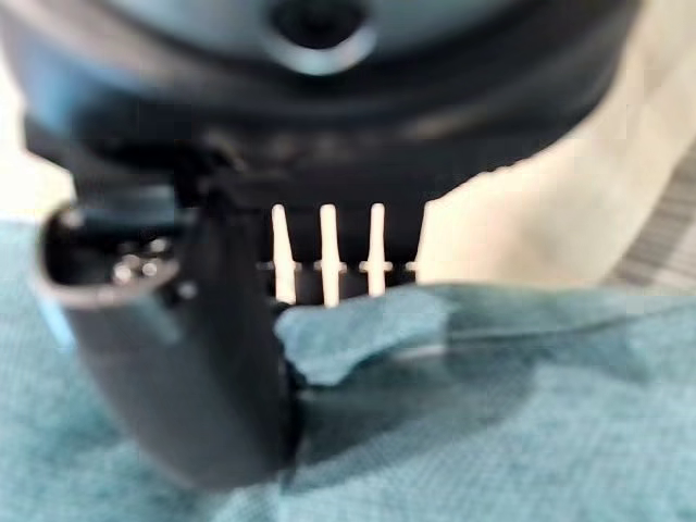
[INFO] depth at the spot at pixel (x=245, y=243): 7.4 centimetres
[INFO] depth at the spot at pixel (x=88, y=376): 6.7 centimetres
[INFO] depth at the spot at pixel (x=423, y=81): 4.5 centimetres
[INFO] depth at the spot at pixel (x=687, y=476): 7.3 centimetres
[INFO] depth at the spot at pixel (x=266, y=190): 7.0 centimetres
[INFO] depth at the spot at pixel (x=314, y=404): 10.2 centimetres
